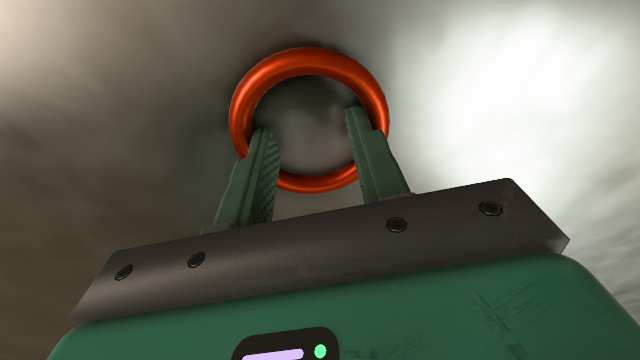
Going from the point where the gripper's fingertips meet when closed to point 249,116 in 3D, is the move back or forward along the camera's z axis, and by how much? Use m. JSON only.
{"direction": "back", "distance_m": 0.018}

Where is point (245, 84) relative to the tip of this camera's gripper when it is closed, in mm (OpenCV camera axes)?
(-30, -17, -29)

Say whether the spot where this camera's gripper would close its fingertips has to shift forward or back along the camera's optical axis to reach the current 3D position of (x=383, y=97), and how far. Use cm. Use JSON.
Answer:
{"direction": "back", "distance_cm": 2.2}

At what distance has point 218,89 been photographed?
0.434 feet

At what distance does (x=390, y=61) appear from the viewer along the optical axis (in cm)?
12.7

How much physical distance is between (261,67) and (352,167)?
7.4cm

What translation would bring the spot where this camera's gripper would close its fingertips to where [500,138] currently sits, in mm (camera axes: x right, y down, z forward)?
(116, 2, 8)

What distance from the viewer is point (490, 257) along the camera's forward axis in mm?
51

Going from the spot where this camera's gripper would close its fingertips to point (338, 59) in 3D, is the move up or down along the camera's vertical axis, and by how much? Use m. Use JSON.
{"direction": "up", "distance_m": 0.026}

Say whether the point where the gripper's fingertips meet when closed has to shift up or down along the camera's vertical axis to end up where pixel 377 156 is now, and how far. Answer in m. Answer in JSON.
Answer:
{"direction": "down", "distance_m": 0.018}

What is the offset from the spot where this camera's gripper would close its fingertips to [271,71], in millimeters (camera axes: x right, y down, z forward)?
(-17, -21, -34)

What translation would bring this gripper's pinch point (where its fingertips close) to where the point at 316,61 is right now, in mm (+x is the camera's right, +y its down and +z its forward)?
(4, -25, -36)

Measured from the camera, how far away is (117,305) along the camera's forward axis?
61 millimetres

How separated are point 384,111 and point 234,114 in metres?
0.076

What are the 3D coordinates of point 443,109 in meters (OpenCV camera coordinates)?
(0.069, -0.039, 0.144)

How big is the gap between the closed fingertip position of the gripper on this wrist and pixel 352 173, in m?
0.035

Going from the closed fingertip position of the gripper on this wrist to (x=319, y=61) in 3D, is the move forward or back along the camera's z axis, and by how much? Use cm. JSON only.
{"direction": "back", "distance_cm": 3.6}

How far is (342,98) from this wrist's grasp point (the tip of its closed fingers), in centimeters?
2.6

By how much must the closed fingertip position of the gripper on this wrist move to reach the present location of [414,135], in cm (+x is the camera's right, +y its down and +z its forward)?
(6.2, 0.1, 0.4)

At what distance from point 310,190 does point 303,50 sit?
0.080 metres
